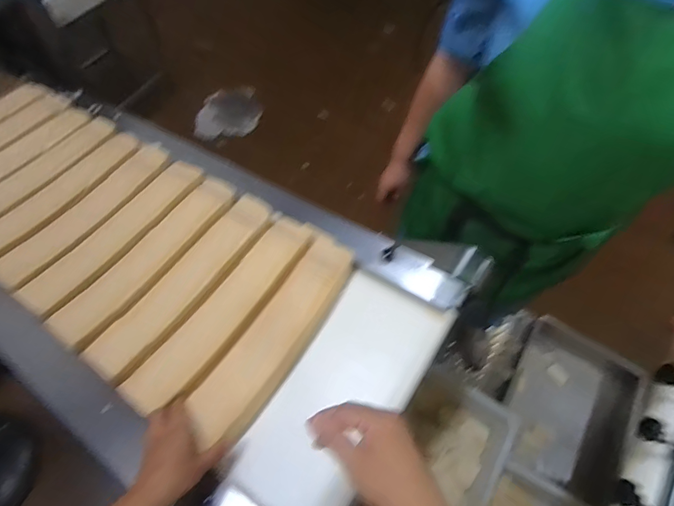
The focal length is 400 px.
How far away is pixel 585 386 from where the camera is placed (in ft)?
4.98

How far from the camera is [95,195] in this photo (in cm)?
82.5

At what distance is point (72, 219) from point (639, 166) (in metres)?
0.98

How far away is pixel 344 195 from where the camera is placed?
2162 mm

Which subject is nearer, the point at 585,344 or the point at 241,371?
the point at 241,371

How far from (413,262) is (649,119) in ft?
1.31

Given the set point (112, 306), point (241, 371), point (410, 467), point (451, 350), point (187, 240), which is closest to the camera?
point (410, 467)

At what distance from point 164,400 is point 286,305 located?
8.72 inches

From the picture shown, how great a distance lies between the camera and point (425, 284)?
0.72 m

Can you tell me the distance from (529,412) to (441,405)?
0.44 m

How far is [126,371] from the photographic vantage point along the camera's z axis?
0.59m

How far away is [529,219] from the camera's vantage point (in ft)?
2.10

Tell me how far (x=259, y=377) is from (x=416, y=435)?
806 mm

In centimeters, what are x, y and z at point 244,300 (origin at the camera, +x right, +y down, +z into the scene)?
(-15.4, 7.9, 65.5)

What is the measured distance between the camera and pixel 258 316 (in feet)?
2.11

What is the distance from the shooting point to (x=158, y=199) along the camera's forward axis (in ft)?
2.62

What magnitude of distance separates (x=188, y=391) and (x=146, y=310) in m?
0.16

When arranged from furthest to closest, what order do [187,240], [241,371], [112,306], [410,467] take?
[187,240]
[112,306]
[241,371]
[410,467]

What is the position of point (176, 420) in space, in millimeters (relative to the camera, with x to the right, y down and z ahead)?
(-217, 225, 534)

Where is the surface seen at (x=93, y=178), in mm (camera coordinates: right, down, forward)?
(-514, -156, 837)

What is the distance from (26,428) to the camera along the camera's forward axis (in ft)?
4.82

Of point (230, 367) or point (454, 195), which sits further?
point (454, 195)

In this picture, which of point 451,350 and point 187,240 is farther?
point 451,350
